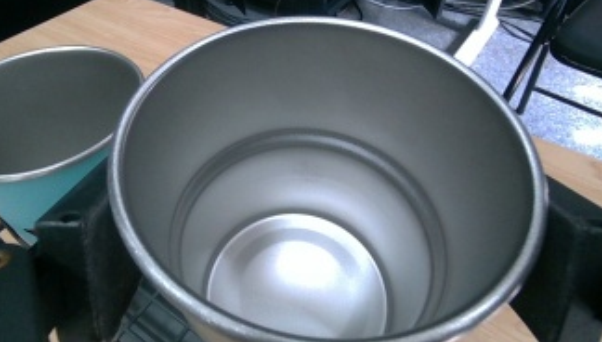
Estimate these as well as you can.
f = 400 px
Compare the depth of the blue cup at (x=26, y=138) and the silver cup at (x=329, y=197); which is closer to the camera? silver cup
So is point (x=452, y=4) further from the camera than 3 meters, would you say? nope
Say how far the blue cup at (x=26, y=138) is from the silver cup at (x=329, y=197). (in meters) Just the number. 0.160
Where along the depth axis is point (x=45, y=246), counting from the camera, in meters? Just the number. 0.063
So which is further, point (x=392, y=209) or point (x=511, y=93)? point (x=511, y=93)
How much distance separates the camera from point (x=407, y=240), in meters? Just the number. 0.109
Depth to point (x=601, y=69), please. (in meters) Just the number. 0.831
